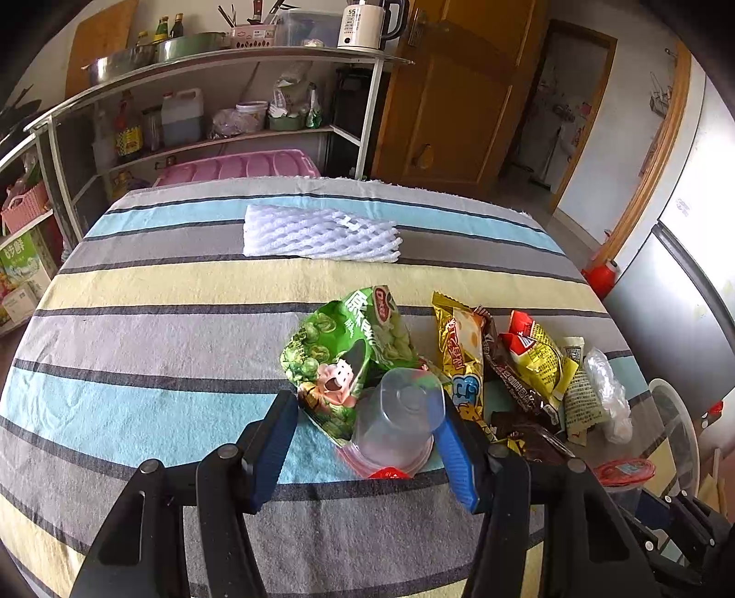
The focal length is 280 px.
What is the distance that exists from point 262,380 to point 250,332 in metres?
0.03

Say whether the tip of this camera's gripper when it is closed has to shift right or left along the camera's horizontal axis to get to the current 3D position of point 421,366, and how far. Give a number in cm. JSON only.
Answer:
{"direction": "right", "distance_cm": 2.3}

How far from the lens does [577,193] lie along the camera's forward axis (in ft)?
5.55

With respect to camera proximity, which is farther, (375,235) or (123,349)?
(375,235)

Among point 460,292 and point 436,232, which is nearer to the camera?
point 460,292

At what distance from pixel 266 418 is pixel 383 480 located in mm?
59

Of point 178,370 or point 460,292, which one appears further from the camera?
point 460,292

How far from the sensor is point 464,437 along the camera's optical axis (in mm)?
82

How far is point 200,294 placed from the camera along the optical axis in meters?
0.16

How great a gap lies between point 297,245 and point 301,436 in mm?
121

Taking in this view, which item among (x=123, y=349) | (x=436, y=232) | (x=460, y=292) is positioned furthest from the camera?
(x=436, y=232)

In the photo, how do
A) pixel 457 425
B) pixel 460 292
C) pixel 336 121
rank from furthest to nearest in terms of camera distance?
pixel 336 121 → pixel 460 292 → pixel 457 425

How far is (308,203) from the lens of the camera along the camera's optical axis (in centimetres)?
25.4

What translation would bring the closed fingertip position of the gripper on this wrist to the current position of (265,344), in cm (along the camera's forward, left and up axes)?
(1.6, 5.4, 2.2)

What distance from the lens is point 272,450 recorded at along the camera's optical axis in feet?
0.27

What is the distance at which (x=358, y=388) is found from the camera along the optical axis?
0.330 ft

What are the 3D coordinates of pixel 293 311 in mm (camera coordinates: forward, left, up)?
(164, 42, 6)

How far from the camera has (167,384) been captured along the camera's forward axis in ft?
0.39

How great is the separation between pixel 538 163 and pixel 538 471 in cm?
378.0

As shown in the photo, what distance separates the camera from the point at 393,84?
74.5 centimetres

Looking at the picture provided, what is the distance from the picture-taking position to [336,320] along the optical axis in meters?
0.13

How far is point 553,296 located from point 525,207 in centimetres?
221.3

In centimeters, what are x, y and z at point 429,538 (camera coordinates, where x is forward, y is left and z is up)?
(9.5, -2.9, -9.5)

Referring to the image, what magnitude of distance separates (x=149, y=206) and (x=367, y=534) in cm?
34.6

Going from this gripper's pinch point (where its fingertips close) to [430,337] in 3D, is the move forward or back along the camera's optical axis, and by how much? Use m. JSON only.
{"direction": "forward", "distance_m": 0.039}

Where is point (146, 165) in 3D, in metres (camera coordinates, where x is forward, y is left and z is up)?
(0.716, 0.838, 0.599)

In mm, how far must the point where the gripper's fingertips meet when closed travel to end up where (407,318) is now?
65
